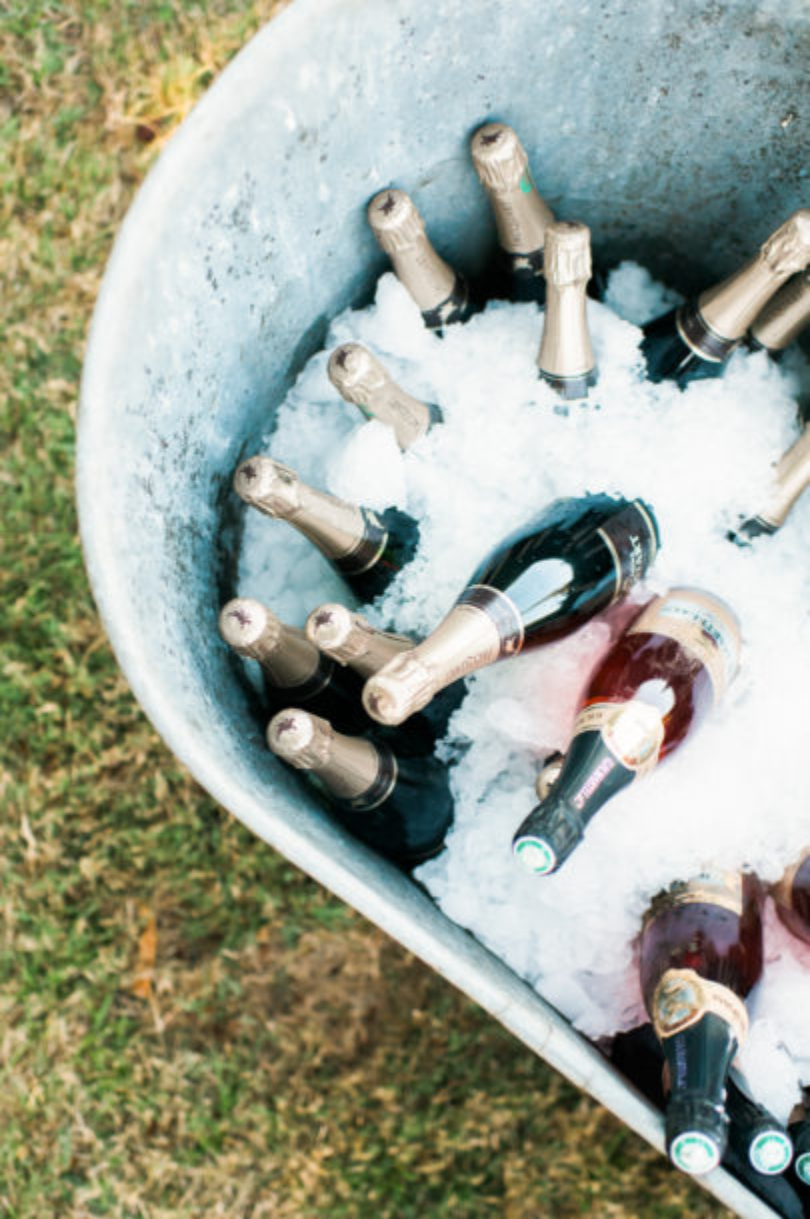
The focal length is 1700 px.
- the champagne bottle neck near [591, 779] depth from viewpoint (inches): 46
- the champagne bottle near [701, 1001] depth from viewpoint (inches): 45
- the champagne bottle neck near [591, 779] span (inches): 6
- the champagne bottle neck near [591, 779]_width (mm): 42
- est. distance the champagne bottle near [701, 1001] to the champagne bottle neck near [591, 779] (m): 0.17
